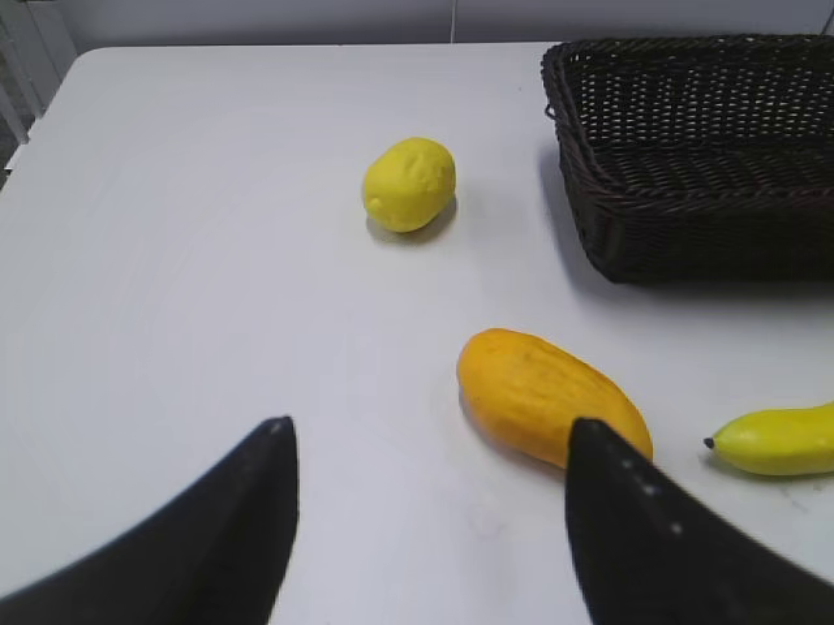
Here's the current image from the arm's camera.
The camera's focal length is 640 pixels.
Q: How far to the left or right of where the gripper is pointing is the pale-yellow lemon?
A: 1.1 centimetres left, approximately.
